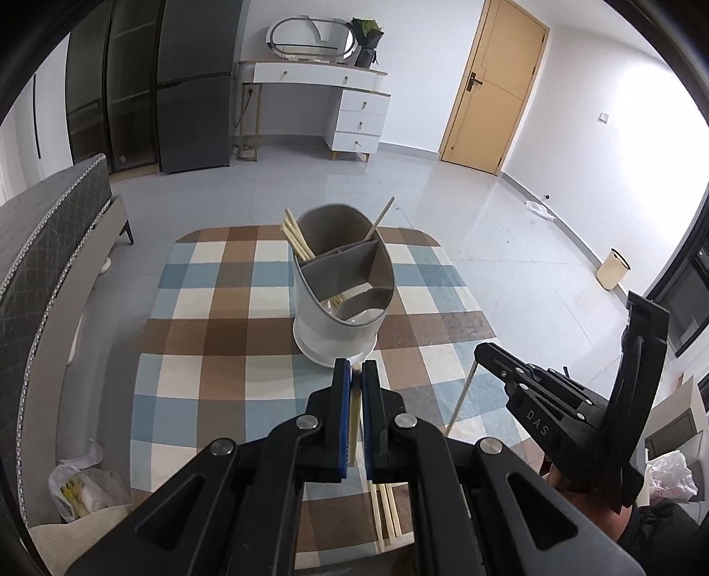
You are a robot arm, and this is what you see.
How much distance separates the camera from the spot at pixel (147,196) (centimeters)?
Close to 115.8 centimeters.
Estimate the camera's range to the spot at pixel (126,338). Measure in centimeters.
I'd estimate 63.4 centimeters.
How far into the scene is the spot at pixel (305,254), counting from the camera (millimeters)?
275 millimeters.
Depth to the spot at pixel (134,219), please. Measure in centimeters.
Close to 101.0 centimeters.
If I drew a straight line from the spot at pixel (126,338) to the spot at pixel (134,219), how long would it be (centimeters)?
I'd say 76.5 centimeters.
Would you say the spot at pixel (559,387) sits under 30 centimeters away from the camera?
Yep.
